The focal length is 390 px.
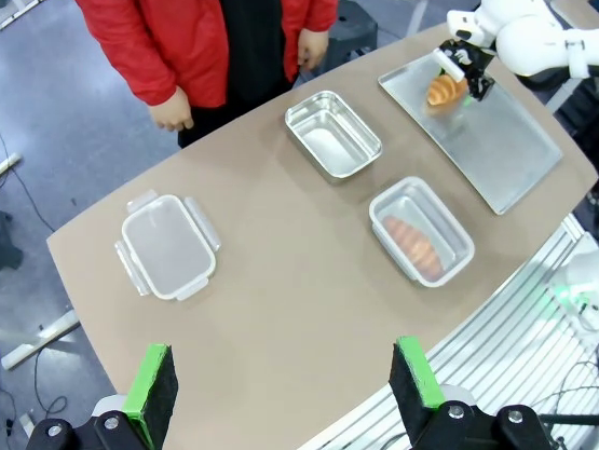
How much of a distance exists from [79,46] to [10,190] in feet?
3.405

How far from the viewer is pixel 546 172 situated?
797mm

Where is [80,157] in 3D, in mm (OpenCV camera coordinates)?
(-1111, -358, 1762)

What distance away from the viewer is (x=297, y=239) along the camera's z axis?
2.344 ft

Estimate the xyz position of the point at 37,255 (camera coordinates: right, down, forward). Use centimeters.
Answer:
(-124.6, 13.2, 157.0)

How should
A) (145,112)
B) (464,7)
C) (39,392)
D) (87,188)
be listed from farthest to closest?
(464,7) > (145,112) > (87,188) > (39,392)

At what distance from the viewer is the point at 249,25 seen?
671 millimetres

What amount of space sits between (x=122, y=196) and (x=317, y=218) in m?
0.390

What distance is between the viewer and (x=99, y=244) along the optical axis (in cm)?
69.2

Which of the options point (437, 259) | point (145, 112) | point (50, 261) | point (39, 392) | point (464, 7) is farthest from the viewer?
point (464, 7)

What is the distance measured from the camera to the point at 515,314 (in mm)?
816

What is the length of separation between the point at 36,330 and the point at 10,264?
346 millimetres

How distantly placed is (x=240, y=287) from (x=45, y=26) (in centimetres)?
274.3

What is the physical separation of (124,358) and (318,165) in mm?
500

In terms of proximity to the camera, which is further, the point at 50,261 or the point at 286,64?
the point at 50,261

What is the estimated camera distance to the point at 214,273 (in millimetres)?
684

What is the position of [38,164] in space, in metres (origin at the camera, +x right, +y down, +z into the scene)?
(-1.376, -0.336, 1.737)

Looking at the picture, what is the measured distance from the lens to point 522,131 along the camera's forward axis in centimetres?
84.1

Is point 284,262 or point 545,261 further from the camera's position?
point 545,261

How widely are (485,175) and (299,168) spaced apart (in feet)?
1.330

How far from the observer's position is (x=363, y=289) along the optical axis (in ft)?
2.254

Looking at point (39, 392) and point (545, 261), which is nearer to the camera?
point (545, 261)

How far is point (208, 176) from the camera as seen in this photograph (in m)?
0.751
